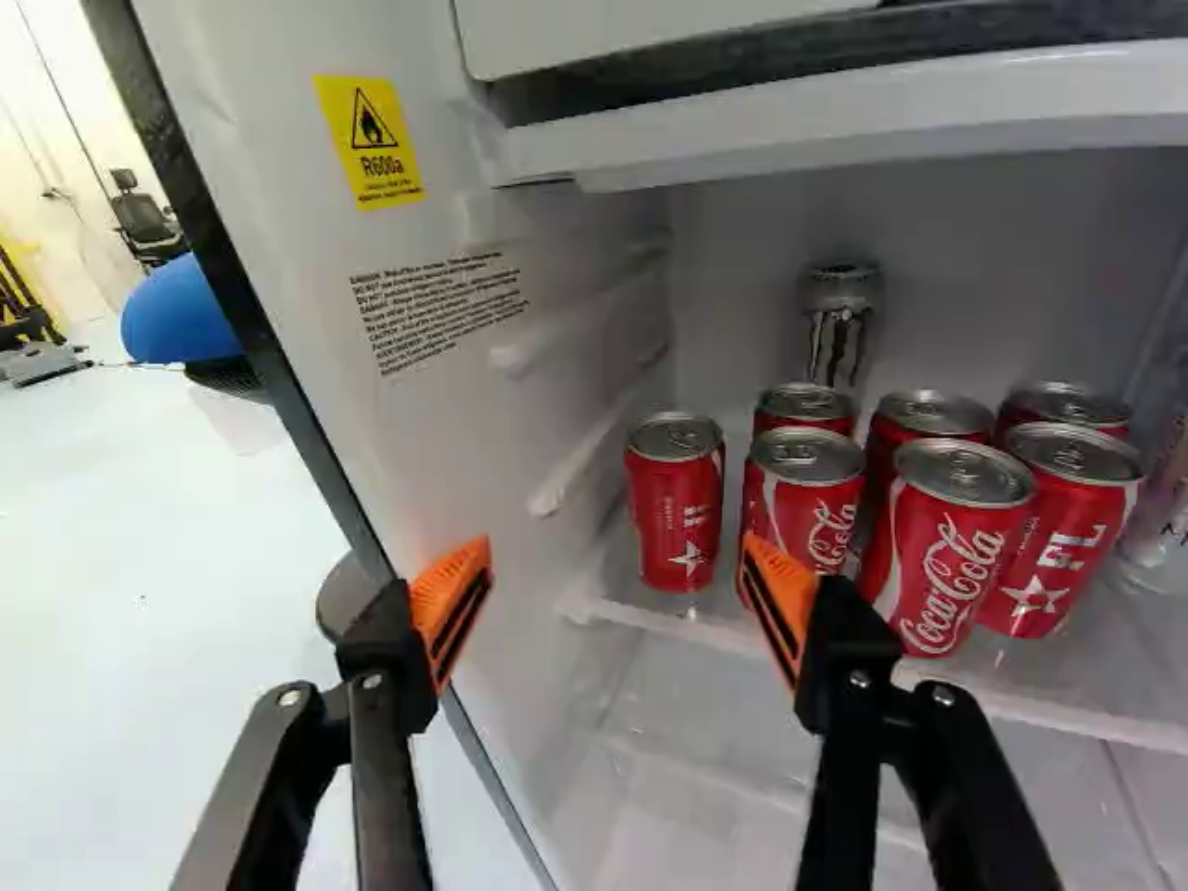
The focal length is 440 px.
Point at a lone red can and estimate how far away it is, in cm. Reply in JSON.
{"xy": [678, 503], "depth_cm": 23.7}
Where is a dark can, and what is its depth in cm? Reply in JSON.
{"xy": [839, 333], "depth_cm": 32.9}
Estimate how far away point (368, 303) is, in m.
0.136
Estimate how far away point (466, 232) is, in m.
0.169
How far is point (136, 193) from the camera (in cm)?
464.6
